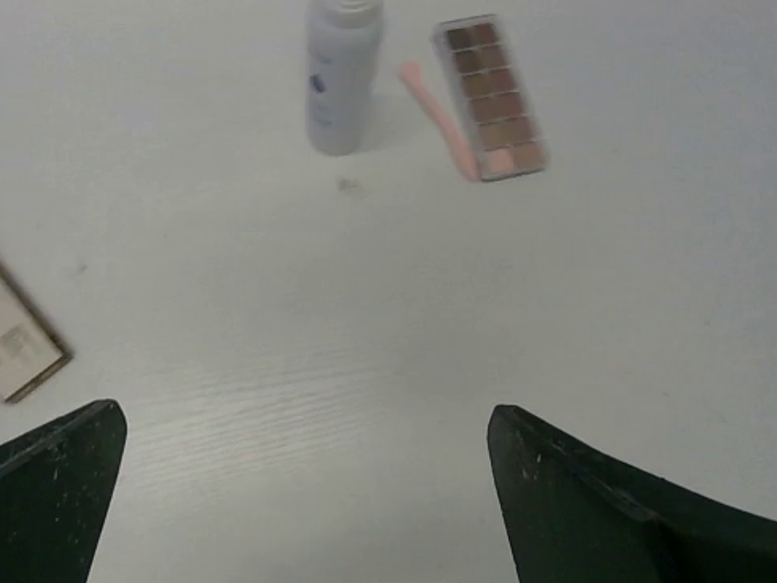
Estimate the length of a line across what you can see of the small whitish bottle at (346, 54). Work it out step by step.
Physical span ~ 4.0 cm
Endpoints: (306, 53), (376, 55)
Span in the image = sqrt((376 - 306)**2 + (55 - 53)**2) = 70 px
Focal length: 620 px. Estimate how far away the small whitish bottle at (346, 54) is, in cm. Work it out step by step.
Distance from the camera = focal length * physical span / span in the image = 620 * 4.0 / 70 = 35.4 cm
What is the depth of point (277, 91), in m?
0.46
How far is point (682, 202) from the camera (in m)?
0.45
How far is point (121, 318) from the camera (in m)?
0.41
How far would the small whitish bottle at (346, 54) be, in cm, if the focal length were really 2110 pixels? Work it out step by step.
Distance from the camera = focal length * physical span / span in the image = 2110 * 4.0 / 70 = 120.6 cm
